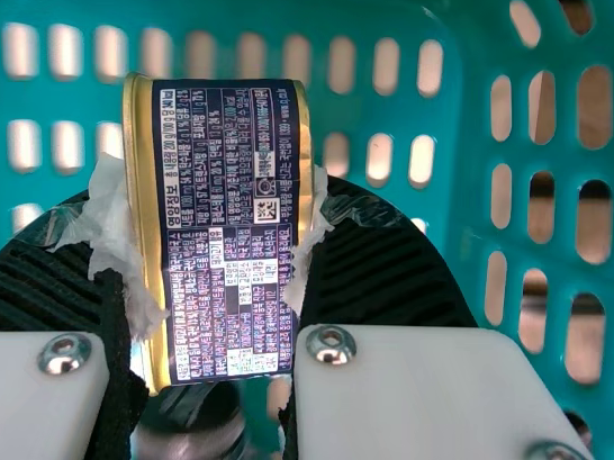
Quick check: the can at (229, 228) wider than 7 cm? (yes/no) No.
